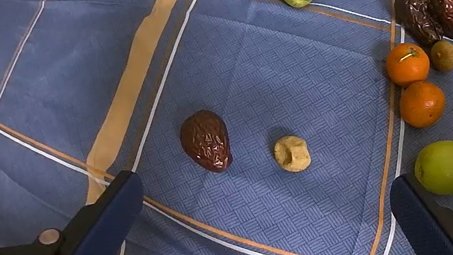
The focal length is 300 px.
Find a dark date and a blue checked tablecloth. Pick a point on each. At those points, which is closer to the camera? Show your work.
Dark date: at (205, 141), depth ~ 19.2 cm
Blue checked tablecloth: at (269, 65), depth ~ 23.6 cm
Depths: 19.2 < 23.6
Answer: dark date
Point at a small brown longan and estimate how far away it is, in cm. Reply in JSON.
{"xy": [444, 55], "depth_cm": 20.7}
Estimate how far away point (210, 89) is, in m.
0.23
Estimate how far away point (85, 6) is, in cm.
28.8
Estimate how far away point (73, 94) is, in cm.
24.2
